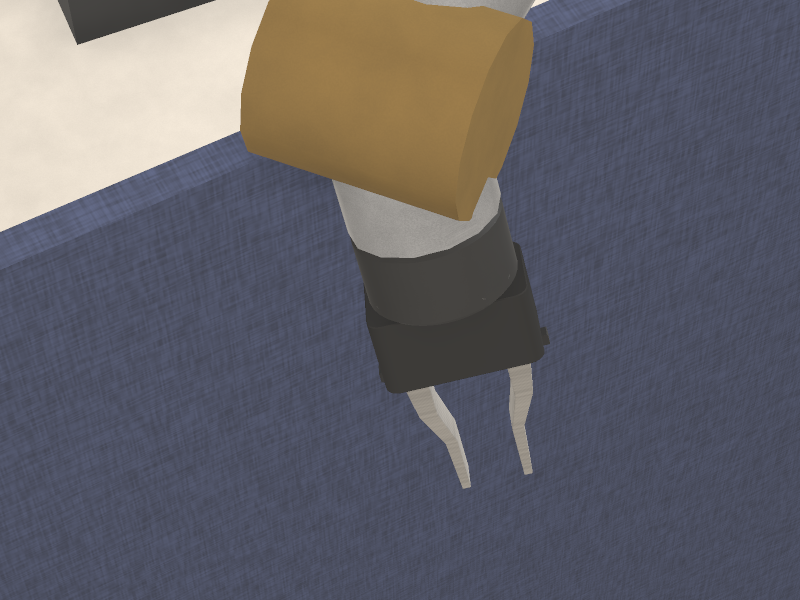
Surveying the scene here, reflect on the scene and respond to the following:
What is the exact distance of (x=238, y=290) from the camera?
1.137 meters

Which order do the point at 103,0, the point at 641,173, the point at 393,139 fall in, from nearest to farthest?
1. the point at 393,139
2. the point at 641,173
3. the point at 103,0

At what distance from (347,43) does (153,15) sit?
555 millimetres

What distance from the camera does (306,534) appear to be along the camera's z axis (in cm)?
138.1

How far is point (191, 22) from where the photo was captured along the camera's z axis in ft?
4.963

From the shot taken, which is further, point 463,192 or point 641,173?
point 641,173

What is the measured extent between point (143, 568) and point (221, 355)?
0.195m

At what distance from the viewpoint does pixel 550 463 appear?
1.475 m

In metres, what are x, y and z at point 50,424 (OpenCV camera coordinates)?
(-0.180, 0.064, 1.146)

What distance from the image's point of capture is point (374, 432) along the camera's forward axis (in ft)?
4.342

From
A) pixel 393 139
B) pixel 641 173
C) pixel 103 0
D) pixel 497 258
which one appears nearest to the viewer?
pixel 393 139

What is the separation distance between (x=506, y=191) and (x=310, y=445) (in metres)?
0.209

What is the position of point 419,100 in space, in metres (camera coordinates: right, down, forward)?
(0.008, -0.087, 0.970)

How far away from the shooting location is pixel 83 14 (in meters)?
1.482

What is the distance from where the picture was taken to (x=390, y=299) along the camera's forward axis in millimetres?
1053

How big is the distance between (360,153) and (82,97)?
1.734ft

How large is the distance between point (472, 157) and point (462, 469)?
0.679 ft

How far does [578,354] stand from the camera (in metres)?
1.375

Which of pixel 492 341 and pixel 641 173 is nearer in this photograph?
pixel 492 341

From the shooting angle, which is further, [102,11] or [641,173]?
[102,11]

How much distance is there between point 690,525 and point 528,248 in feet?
1.626

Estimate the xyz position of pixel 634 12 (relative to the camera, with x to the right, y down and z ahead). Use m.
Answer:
(0.118, -0.145, 1.121)

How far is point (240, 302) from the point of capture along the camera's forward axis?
3.762 feet
